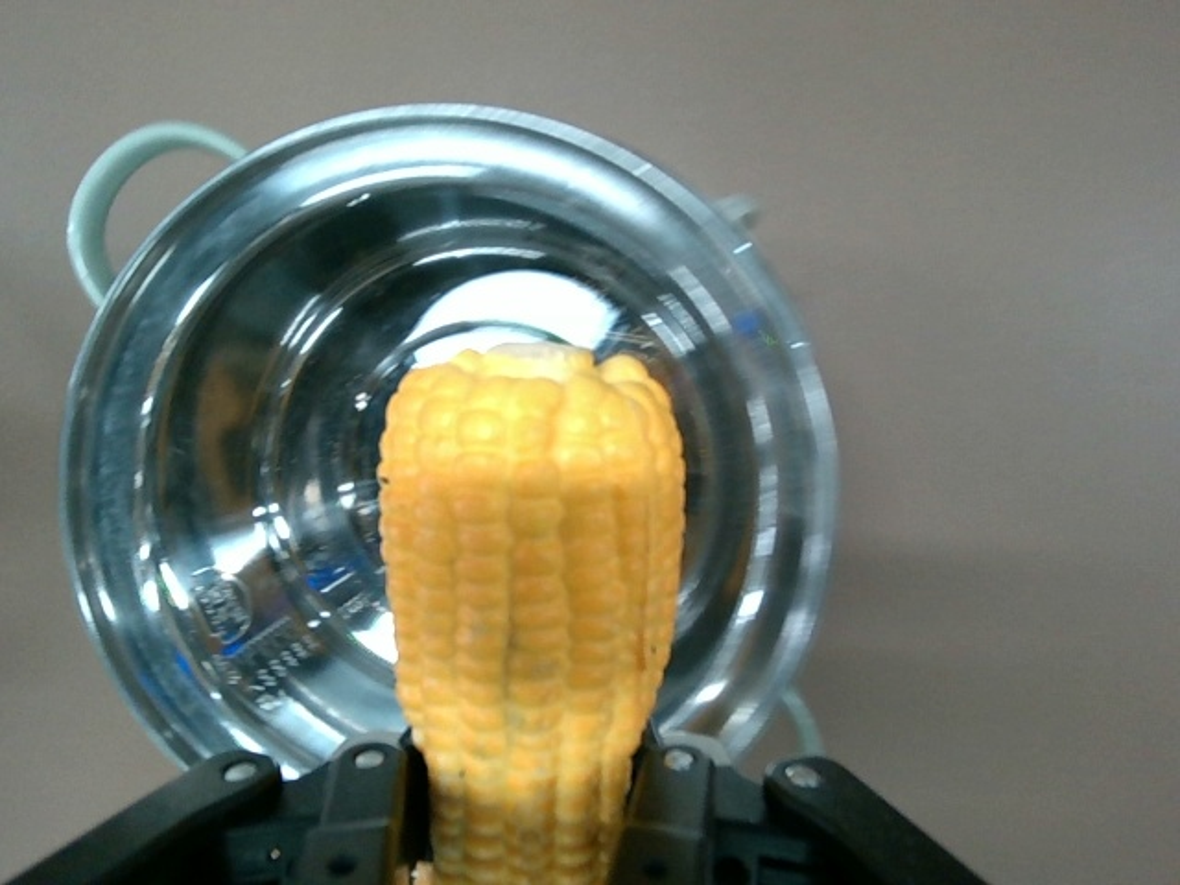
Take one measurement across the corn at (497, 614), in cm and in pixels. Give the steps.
True size ≈ 4.3 cm
Edges: (395, 614), (673, 614)
Size in the image = 673 − 395 = 278 px
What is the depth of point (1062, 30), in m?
0.322
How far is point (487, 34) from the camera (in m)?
0.337
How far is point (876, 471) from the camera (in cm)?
34.0
